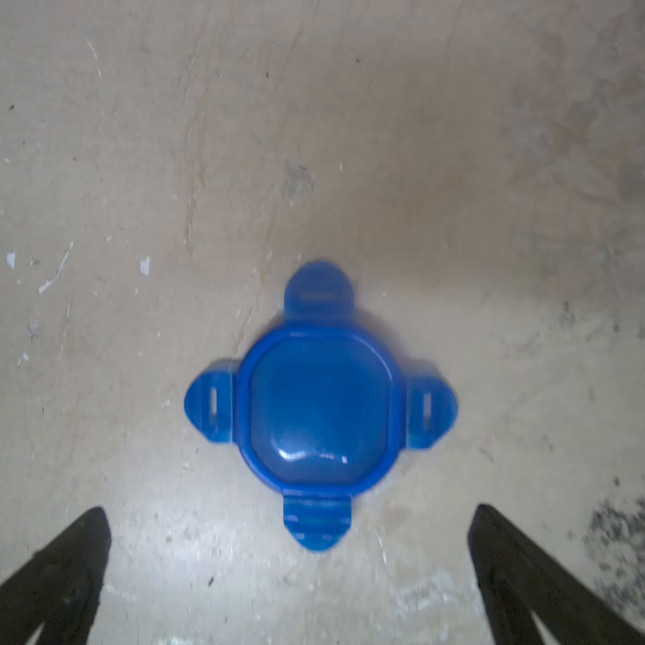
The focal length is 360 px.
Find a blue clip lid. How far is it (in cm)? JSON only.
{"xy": [319, 408], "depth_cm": 17.6}
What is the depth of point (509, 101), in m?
0.168
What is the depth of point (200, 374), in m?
0.183
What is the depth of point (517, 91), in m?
0.168
